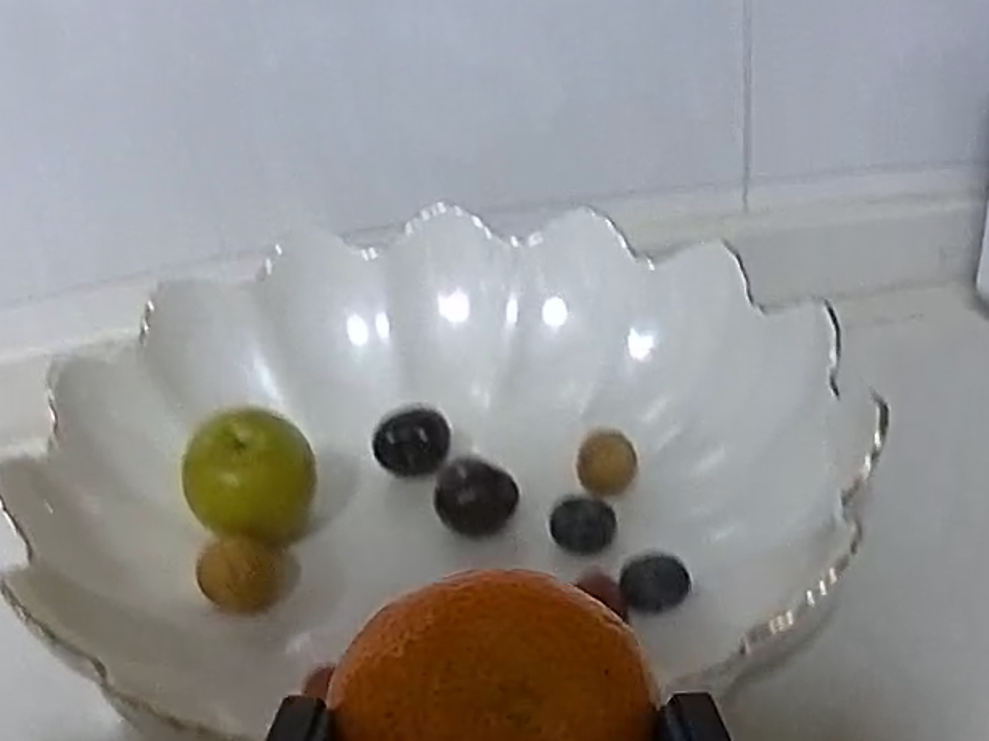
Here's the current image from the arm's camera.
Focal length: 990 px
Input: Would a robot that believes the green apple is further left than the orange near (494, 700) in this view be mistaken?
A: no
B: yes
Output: A: no
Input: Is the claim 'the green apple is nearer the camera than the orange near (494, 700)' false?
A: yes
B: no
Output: A: yes
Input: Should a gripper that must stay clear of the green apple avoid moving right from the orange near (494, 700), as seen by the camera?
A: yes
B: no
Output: B: no
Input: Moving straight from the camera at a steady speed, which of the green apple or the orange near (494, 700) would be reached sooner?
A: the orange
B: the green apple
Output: A: the orange
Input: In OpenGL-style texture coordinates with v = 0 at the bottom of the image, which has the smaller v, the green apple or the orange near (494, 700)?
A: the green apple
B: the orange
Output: B: the orange
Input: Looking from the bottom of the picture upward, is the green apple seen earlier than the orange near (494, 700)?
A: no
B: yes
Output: A: no
